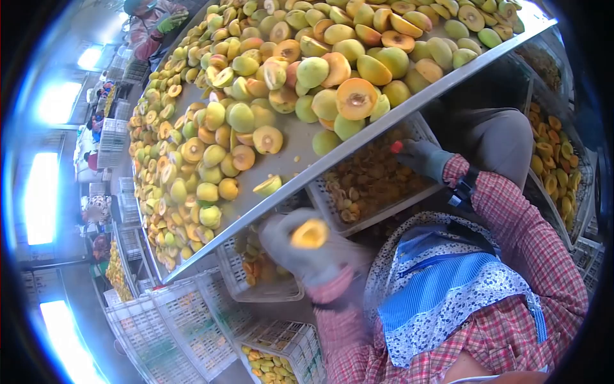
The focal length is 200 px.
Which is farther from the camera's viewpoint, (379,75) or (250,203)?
(250,203)

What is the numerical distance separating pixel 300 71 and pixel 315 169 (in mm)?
174

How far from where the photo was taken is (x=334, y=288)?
0.971ft

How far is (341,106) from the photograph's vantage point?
10.64 inches

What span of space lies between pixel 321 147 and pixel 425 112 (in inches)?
15.63

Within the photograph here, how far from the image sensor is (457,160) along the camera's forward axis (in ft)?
0.912

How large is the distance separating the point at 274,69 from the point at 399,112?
230 millimetres

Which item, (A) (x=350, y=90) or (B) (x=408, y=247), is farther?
(B) (x=408, y=247)

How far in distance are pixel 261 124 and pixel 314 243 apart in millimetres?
248

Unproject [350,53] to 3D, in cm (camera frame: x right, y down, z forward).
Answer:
(7.1, -25.4, 28.8)

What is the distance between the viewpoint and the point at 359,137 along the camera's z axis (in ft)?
0.957

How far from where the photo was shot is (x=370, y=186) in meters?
0.573

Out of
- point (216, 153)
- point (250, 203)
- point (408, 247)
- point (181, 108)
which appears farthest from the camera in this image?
point (181, 108)

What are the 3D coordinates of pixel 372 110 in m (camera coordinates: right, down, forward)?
(0.093, -0.125, 0.273)

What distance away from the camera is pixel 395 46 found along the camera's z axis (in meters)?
0.258

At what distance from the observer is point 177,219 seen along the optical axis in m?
0.519

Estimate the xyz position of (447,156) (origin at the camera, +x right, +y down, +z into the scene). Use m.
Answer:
(0.250, -0.066, 0.295)

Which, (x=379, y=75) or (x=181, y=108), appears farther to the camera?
(x=181, y=108)

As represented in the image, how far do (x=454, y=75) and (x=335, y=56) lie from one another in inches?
8.18

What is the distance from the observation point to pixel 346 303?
31.5 centimetres

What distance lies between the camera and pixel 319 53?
0.313 meters

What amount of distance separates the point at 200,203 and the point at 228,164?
12.9 centimetres

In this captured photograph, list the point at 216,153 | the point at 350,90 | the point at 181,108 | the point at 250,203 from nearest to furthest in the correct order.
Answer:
the point at 350,90
the point at 216,153
the point at 250,203
the point at 181,108
